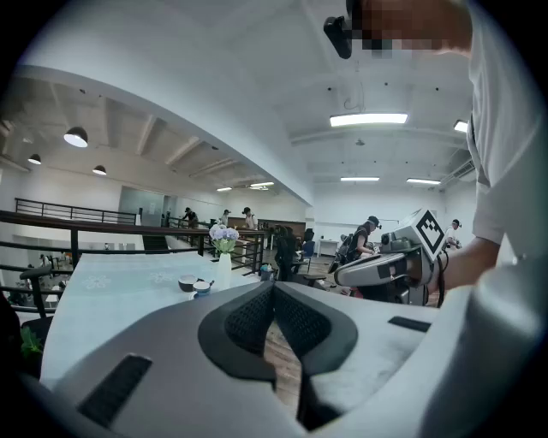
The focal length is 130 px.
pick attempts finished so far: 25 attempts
Q1. Depth reading at the spot at (261, 160)?
A1. 2.27 m.

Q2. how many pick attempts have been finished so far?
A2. 25 pick attempts have been finished so far.

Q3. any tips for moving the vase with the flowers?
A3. grip gently and keep it upright

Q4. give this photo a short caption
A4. gripper view of a busy indoor workspace

Q5. Say how much deeper the spot at (347, 216) sits than the spot at (280, 247).
A5. 3.29 m.

Q6. Between the spot at (252, 133) and the point seen at (203, 288), which is at greater depth?
A6. The spot at (252, 133).

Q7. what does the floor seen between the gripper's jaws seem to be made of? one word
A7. wood

